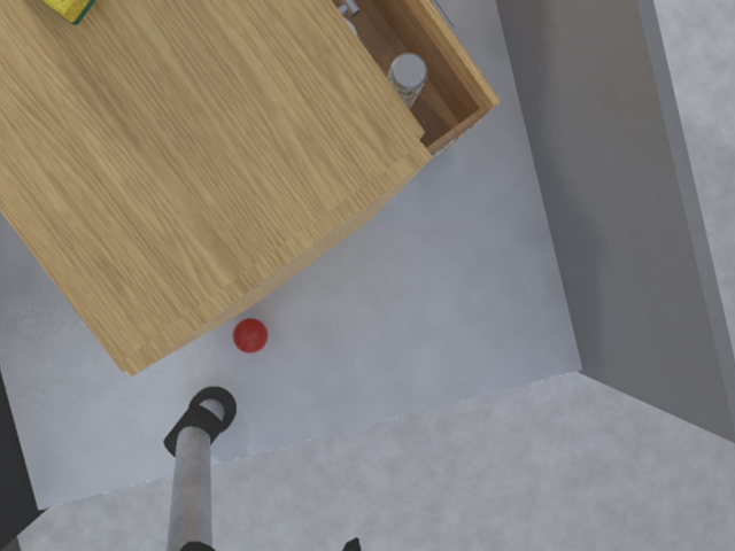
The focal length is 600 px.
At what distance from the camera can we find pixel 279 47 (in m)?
0.474

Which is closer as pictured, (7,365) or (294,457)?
(7,365)

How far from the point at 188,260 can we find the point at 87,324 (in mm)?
94

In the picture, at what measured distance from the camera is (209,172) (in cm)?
47.3

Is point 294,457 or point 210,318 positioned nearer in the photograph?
point 210,318

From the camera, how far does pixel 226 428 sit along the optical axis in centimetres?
113.2

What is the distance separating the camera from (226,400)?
1127 millimetres

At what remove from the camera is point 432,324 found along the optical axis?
3.882 ft

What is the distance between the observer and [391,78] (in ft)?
2.811

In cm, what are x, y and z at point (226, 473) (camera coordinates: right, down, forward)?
(-44.6, 62.8, 190.1)

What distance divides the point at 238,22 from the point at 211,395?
0.802 metres

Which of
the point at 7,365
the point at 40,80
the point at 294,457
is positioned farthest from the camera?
the point at 294,457

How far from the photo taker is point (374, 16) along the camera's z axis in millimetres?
978

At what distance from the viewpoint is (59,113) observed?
465 millimetres

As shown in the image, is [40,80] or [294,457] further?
[294,457]

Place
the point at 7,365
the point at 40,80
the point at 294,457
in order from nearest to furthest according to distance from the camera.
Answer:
the point at 40,80, the point at 7,365, the point at 294,457

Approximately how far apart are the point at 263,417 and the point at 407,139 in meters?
0.819

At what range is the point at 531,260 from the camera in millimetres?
1192

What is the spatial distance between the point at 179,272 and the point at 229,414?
28.14 inches

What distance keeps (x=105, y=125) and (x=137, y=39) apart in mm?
72

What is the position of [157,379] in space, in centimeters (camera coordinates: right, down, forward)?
(-40.4, 20.0, 115.3)

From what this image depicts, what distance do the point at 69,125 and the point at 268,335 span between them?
70.9cm

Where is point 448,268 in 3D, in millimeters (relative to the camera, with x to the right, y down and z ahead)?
(158, -14, 1183)
